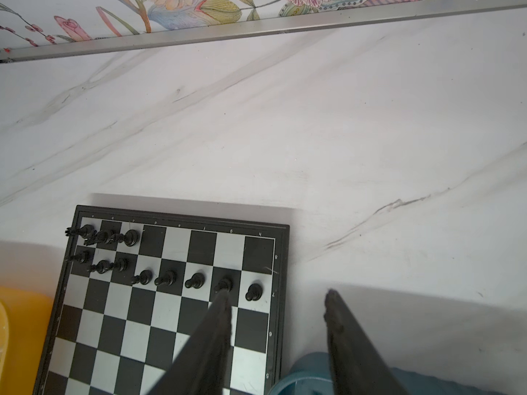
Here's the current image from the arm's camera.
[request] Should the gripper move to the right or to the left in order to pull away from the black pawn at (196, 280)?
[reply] Right
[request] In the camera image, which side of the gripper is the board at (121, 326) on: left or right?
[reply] Left
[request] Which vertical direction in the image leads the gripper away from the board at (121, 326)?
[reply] Up
